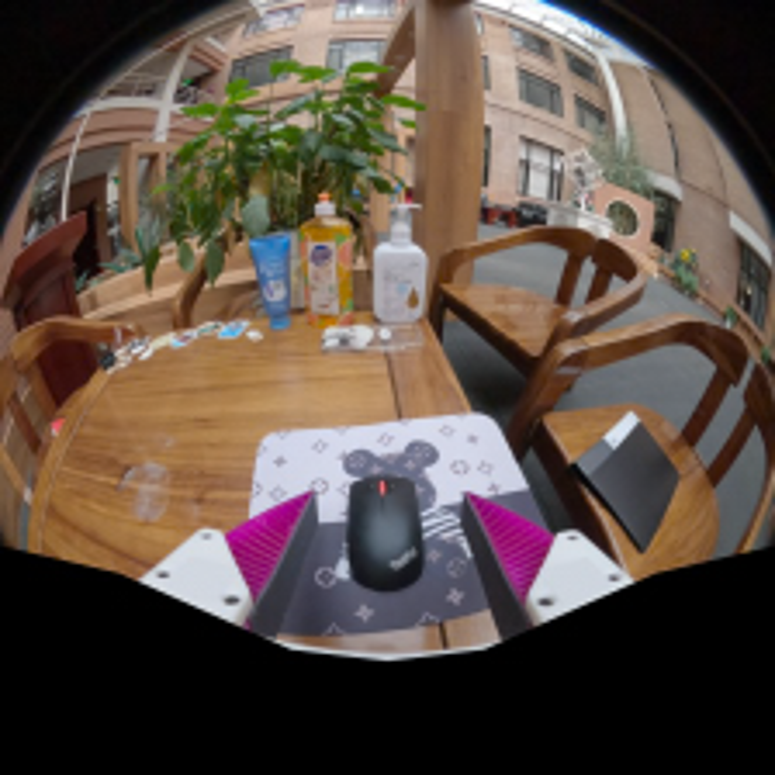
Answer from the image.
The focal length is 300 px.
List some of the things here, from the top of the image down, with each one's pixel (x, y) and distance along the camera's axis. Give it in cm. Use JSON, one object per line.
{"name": "yellow dish soap bottle", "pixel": [326, 240], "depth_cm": 40.5}
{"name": "blue squeeze tube", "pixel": [271, 254], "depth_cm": 42.3}
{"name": "white pump bottle", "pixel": [399, 268], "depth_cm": 44.9}
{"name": "wooden chair", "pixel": [524, 326], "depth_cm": 89.9}
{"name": "mouse pad", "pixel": [448, 458], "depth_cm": 28.2}
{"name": "black computer mouse", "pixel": [382, 527], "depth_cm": 19.7}

